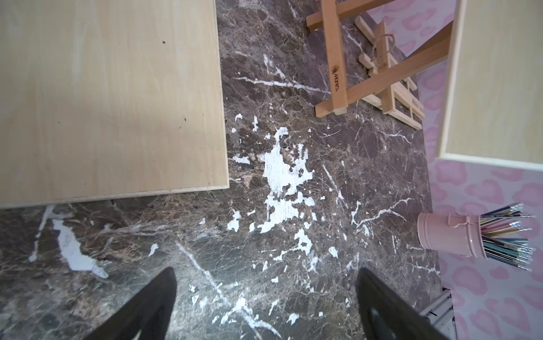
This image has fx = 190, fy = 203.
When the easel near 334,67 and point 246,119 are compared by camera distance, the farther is the easel near 334,67.
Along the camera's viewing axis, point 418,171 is 57.6 cm out.
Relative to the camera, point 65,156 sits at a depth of 14.0 cm.
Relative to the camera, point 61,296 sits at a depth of 13.5 cm.
